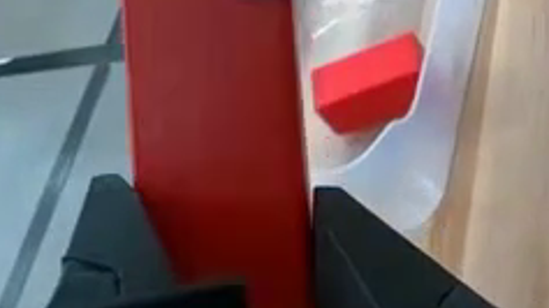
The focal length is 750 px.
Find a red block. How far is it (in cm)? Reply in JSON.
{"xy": [207, 33], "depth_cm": 9.7}
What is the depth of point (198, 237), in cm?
9.7
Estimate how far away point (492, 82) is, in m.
0.389
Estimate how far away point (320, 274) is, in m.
0.093
